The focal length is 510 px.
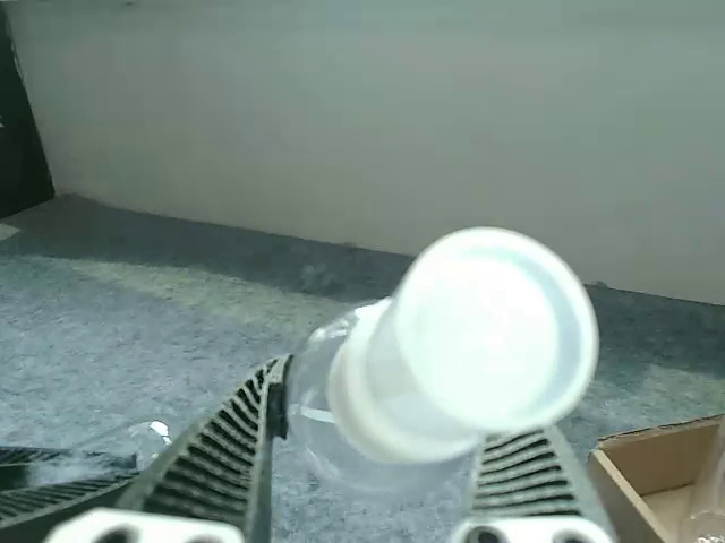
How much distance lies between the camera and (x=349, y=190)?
1.655ft

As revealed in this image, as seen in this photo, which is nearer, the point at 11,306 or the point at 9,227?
the point at 11,306

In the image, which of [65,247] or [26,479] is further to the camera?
[65,247]

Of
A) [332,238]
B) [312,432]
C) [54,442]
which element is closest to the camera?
[312,432]

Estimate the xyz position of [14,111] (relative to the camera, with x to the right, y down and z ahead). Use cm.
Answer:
(-43.3, -19.3, 61.0)

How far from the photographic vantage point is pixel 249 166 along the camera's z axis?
0.541 meters

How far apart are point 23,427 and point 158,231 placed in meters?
0.306

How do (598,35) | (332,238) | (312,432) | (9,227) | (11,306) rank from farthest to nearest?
(9,227), (332,238), (11,306), (598,35), (312,432)

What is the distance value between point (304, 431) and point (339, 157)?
1.366ft

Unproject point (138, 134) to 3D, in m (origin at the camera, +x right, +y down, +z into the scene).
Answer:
(-0.269, -0.157, 0.581)

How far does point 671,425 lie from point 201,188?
50.7cm

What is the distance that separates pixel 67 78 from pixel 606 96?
0.572 meters

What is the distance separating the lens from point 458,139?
440 millimetres

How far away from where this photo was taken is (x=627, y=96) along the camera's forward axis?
0.375 m

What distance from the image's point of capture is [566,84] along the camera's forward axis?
15.30 inches

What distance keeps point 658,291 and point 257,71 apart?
0.409 m

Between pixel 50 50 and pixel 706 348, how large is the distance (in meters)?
0.710

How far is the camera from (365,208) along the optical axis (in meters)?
0.506

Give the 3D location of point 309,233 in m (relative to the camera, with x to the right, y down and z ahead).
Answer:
(-0.071, -0.042, 0.546)

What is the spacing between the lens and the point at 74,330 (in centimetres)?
40.3

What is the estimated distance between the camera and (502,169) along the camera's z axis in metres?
0.435

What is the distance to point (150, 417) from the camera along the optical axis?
314mm

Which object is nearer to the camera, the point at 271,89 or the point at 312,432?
the point at 312,432
